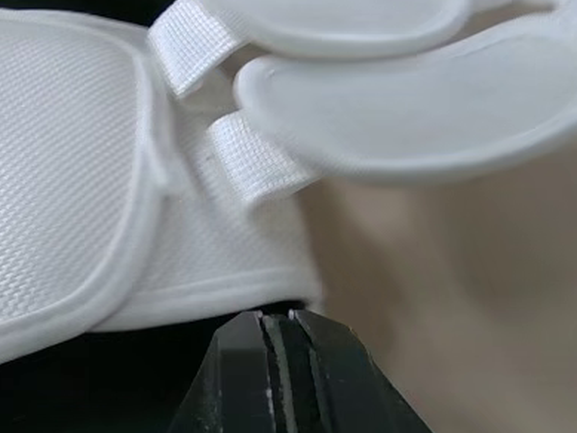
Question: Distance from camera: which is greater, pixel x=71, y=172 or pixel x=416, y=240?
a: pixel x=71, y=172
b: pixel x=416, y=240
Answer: b

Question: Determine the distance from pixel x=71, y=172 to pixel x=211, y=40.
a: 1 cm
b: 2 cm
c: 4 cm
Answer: c

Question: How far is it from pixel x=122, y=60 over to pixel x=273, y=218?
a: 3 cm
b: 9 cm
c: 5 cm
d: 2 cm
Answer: c

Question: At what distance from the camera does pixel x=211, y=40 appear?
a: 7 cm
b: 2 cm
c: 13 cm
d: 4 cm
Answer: c

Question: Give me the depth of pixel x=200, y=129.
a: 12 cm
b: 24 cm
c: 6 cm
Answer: a

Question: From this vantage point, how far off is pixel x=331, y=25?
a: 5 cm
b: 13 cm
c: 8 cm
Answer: b

